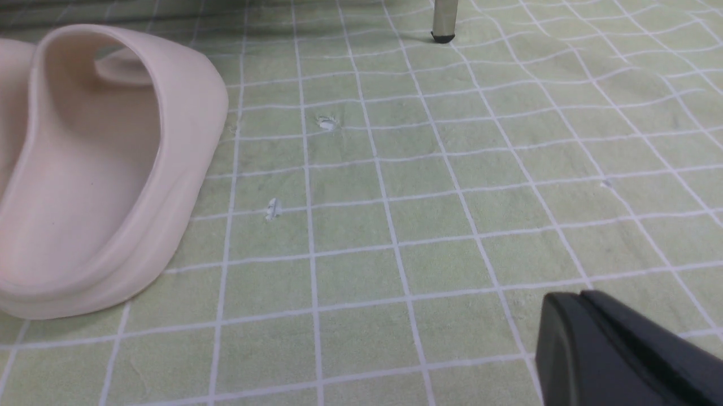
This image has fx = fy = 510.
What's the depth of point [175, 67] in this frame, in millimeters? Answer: About 335 millimeters.
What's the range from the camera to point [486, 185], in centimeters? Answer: Point [486, 185] sits about 33.0 centimeters away.
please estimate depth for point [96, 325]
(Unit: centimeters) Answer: About 26.1 centimeters.
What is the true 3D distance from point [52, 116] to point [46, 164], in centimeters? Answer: I'd say 3.4 centimeters.
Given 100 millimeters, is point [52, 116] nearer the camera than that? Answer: No
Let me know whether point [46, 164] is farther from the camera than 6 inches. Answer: Yes
